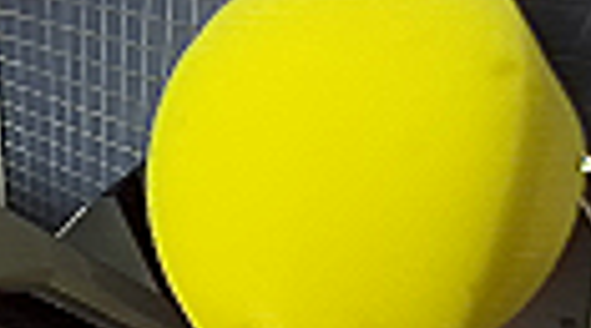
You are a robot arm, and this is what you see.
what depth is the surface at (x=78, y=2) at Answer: 832 mm.
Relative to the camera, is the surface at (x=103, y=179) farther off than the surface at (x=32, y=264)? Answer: Yep
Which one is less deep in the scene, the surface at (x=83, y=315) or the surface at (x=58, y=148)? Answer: That's the surface at (x=83, y=315).
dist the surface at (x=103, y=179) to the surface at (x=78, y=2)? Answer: I'd say 355 mm.
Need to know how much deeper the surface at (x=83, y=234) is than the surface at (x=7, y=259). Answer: Around 309 mm, I think.
